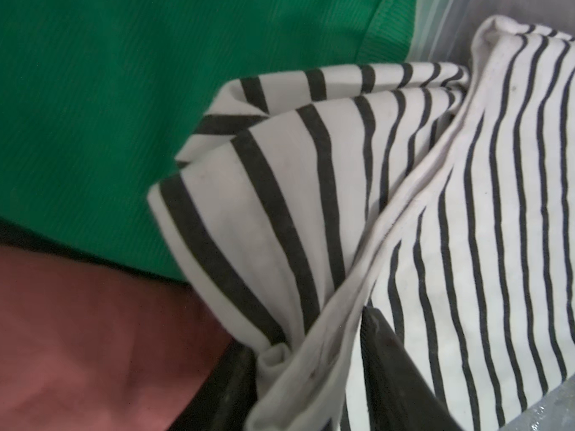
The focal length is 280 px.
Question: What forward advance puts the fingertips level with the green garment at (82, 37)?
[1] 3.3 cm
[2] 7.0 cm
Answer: [1] 3.3 cm

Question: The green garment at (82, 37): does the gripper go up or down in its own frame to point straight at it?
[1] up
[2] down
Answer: [1] up

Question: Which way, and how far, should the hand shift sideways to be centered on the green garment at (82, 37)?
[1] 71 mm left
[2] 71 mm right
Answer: [1] 71 mm left

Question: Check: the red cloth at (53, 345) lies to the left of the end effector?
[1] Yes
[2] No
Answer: [1] Yes

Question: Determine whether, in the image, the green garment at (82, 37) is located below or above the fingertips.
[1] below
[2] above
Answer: [2] above

